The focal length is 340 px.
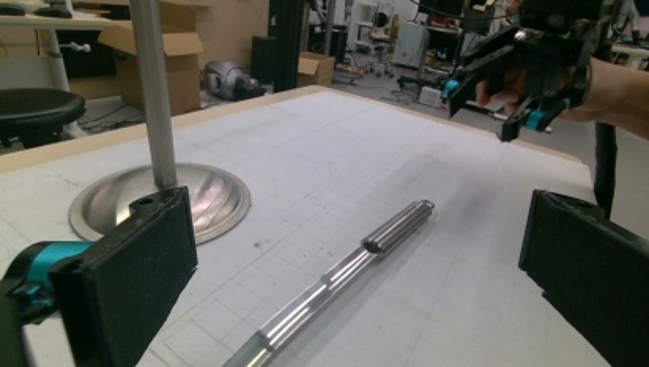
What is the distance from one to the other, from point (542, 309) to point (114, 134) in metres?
0.48

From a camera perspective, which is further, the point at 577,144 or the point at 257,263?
the point at 577,144

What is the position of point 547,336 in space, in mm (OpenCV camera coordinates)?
(151, 103, 230)

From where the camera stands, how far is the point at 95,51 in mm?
2201

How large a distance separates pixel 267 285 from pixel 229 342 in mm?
49

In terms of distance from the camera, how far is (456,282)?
0.27 meters

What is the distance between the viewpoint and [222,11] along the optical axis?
277.0 centimetres

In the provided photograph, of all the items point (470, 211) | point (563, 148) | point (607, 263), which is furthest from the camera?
point (563, 148)

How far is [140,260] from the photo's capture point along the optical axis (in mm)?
65

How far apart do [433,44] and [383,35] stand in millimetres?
586

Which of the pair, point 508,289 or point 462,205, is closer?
point 508,289

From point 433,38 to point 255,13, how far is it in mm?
2005

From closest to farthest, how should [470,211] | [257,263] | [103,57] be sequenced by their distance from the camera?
[257,263]
[470,211]
[103,57]

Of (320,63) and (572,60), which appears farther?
(320,63)

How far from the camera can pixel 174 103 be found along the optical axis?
7.077ft

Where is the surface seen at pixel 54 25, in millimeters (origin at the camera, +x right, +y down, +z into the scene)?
(-948, -553, 1185)

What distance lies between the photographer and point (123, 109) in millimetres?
2242

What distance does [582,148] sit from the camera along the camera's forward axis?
8.810 feet

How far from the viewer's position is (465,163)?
19.22 inches

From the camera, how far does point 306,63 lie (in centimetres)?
261.5

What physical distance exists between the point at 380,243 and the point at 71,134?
1.55m

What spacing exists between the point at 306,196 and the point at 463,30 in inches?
142.02

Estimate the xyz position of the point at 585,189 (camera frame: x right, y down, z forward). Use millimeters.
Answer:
(353, 9, 461)
